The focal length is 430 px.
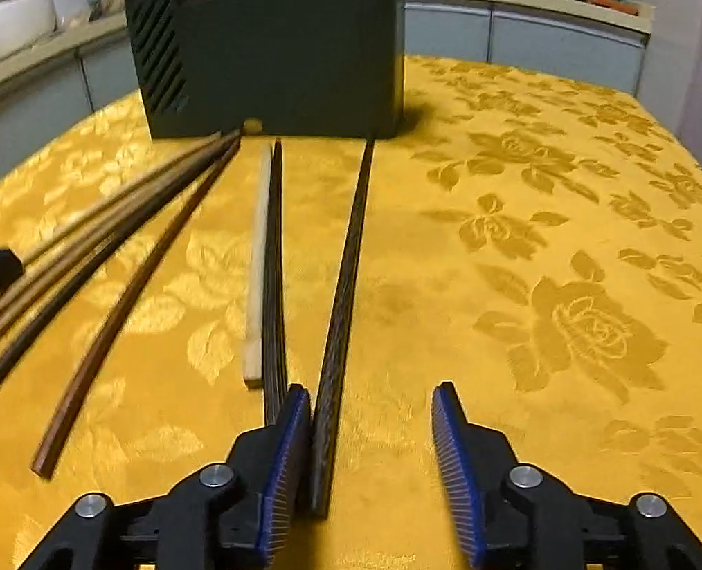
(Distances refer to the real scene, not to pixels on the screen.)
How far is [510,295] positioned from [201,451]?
13.2 centimetres

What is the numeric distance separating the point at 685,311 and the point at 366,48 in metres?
0.239

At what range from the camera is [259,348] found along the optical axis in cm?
14.8

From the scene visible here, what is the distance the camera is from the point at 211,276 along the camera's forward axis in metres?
0.186

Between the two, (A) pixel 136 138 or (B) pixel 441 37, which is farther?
(B) pixel 441 37

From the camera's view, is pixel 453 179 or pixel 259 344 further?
pixel 453 179

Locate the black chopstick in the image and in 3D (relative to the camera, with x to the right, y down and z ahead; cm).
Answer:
[343, 282], at (-0.3, -0.1, 17.6)

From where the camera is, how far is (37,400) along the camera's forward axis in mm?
134

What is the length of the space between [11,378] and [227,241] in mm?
127

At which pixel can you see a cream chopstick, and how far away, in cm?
[257, 268], 18.2 cm

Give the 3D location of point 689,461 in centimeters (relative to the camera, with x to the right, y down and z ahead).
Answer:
(11.6, 6.1, 10.3)

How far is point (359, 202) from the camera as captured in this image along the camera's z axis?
22.4cm

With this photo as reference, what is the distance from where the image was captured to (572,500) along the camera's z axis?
66 millimetres

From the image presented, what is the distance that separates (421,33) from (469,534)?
3.486 feet

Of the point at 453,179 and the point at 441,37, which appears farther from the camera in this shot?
the point at 441,37

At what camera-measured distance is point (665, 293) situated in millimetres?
165

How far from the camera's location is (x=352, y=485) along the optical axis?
113mm

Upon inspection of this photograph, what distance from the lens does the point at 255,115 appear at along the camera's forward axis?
0.969 ft

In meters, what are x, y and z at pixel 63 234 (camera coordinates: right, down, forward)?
(-0.182, -0.033, 0.224)
